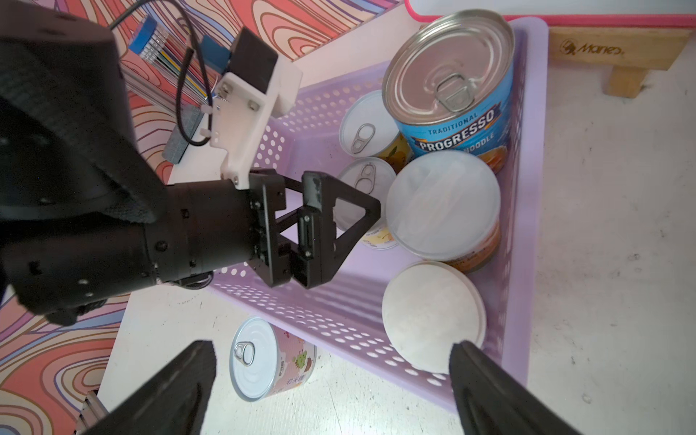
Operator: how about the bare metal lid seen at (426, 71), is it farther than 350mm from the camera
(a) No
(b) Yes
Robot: a
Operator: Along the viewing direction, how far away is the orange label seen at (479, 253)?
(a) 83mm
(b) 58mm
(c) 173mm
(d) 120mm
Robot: c
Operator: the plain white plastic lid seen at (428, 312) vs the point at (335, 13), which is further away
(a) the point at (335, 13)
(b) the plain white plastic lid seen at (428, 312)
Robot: a
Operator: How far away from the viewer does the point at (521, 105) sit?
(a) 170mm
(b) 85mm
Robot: a
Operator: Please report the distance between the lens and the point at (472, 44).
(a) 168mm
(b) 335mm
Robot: a
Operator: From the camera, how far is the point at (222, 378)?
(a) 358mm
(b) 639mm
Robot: a
